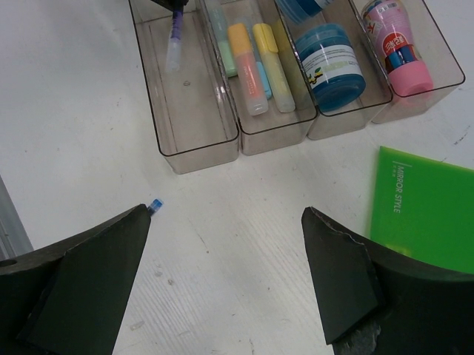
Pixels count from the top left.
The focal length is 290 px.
Q: Provide the 3D position vector of the pink bottle in the camera's frame, axes x right, y down, z forward, in mm.
A: (172, -191, 331)
Q: Locate the blue jar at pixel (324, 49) in 3D relative to the camera. Output x, y, z in mm, where the axes are x right, y down, z forward.
A: (89, -135, 294)
